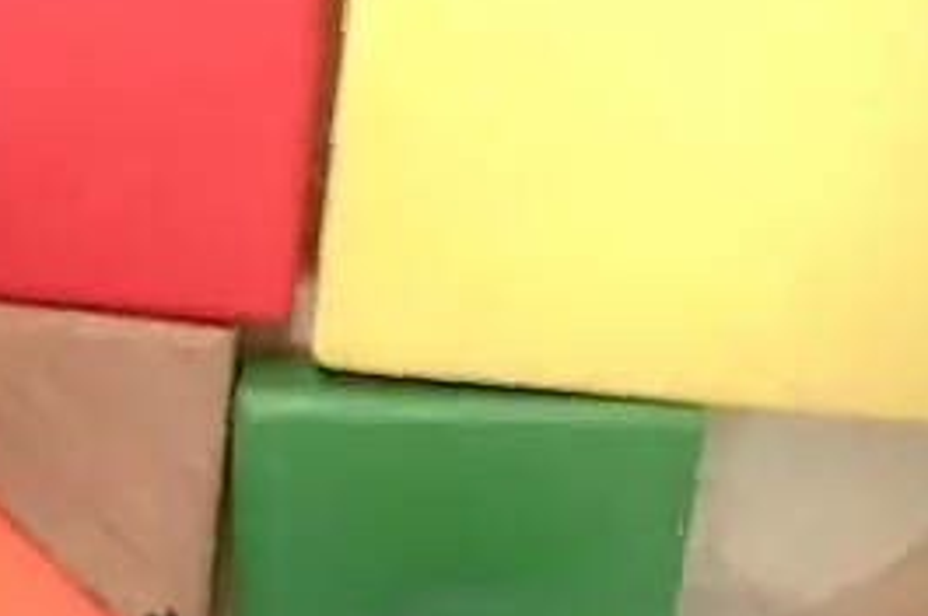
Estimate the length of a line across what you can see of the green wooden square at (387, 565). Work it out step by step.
Real size ≈ 3.6 cm
Edges: (227, 552), (678, 589)
Size in pixels = √((678 − 227)² + (589 − 552)²) = 453 px
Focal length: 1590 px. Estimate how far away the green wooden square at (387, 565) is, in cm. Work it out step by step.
Depth = focal length × real size ÷ size in pixels = 1590 × 3.6 ÷ 453 = 12.6 cm
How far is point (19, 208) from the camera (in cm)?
11.3
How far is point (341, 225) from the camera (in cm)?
11.4
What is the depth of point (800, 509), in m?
0.13
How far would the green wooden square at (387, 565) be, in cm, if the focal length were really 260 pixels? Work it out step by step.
Depth = focal length × real size ÷ size in pixels = 260 × 3.6 ÷ 453 = 2.1 cm
